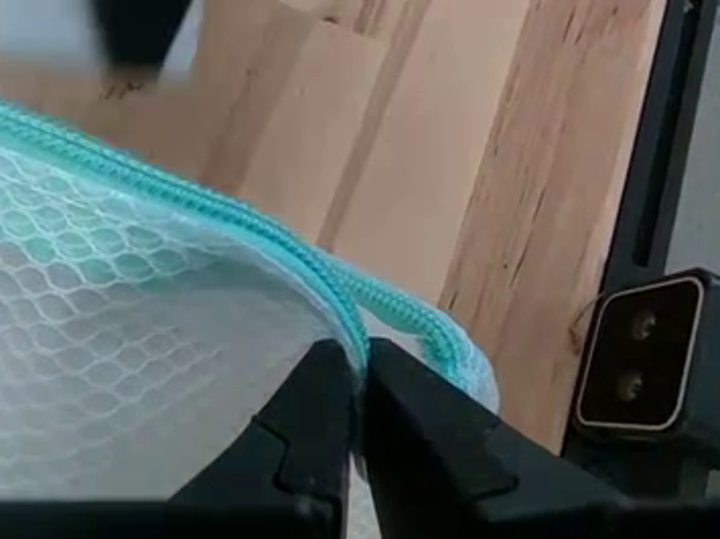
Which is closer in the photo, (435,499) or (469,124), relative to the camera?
(435,499)

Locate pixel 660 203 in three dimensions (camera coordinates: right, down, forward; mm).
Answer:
(107, -24, 245)

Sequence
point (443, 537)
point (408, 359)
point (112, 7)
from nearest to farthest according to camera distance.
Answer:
point (443, 537), point (408, 359), point (112, 7)

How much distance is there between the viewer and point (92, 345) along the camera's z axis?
153 millimetres

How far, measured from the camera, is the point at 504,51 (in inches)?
9.72

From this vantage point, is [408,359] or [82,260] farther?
[82,260]

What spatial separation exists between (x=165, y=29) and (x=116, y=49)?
0.039 feet

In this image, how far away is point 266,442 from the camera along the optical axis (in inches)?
2.71

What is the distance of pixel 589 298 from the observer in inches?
9.02

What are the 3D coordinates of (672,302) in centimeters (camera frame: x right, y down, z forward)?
(8.4, 0.9, 18.6)

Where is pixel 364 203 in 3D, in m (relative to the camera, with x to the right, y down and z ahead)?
(0.001, -0.022, 0.222)

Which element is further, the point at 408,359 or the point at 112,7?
the point at 112,7

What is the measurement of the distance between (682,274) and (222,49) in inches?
6.37

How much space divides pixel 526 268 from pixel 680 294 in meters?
0.053

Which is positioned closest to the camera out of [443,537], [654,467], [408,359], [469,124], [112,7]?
[443,537]

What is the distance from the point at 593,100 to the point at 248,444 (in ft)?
0.724

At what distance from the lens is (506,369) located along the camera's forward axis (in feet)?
0.713

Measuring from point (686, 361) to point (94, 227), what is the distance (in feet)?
0.488

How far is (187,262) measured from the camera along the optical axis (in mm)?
141

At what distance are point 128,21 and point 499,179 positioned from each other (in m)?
0.140

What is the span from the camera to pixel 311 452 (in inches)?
2.62

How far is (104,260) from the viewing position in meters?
0.145

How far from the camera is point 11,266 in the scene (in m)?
0.148
